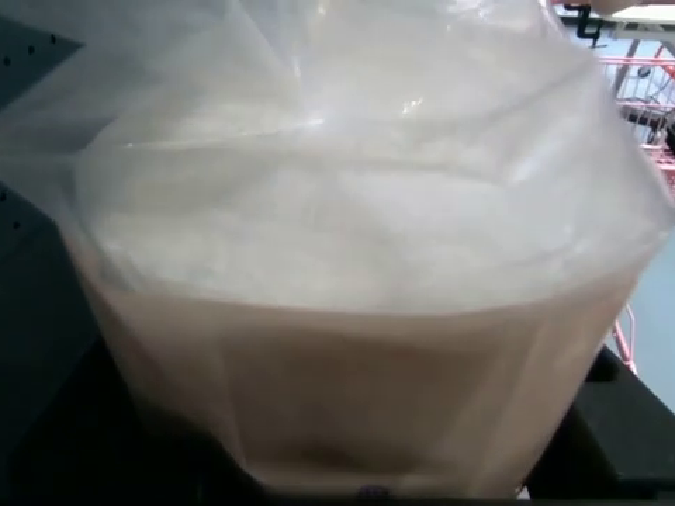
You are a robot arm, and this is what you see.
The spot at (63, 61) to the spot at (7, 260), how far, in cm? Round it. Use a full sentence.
The distance of the spot at (63, 61) from the spot at (7, 260) is about 18 cm.
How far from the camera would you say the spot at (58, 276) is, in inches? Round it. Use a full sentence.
The depth of the spot at (58, 276) is 13 in.
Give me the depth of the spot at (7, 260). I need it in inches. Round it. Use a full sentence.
From where the picture was taken, the spot at (7, 260) is about 13 in away.
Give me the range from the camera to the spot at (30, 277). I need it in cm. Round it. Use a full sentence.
The spot at (30, 277) has a depth from the camera of 33 cm.
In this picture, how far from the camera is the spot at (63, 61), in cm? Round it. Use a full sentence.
The z-distance from the camera to the spot at (63, 61) is 38 cm.
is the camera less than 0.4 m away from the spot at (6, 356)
Yes
